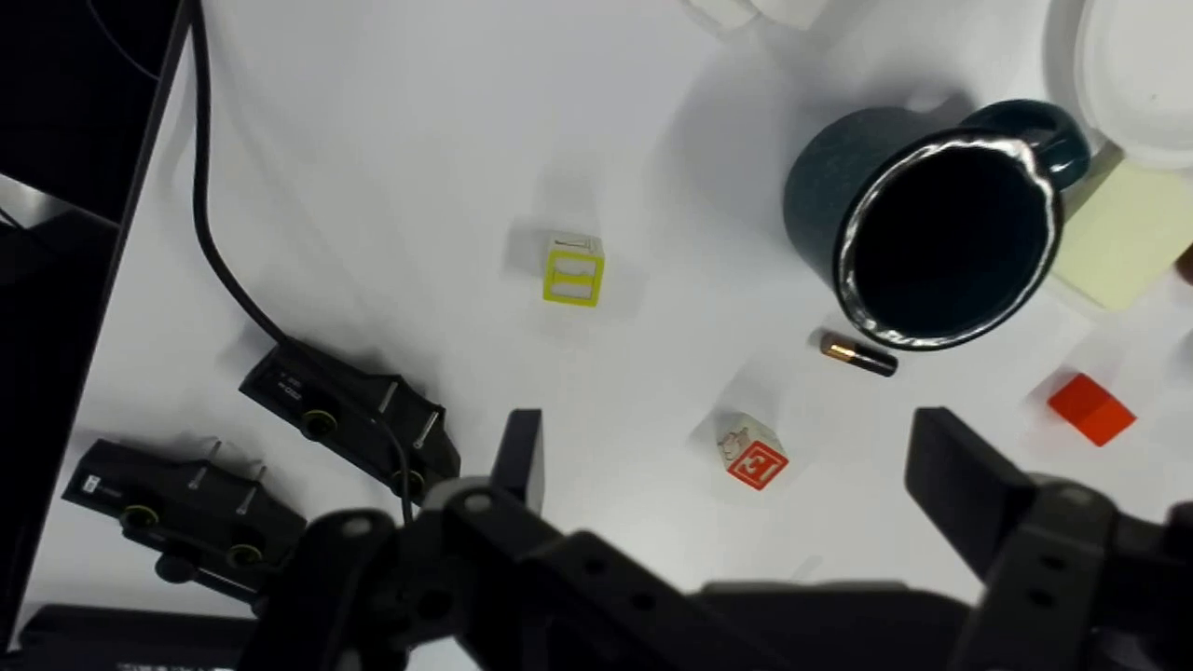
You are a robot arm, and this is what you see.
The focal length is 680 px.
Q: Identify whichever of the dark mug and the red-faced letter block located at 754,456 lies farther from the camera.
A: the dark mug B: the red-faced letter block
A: B
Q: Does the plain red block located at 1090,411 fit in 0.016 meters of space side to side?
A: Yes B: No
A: B
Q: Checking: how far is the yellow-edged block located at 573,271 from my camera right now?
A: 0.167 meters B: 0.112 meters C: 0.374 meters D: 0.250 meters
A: C
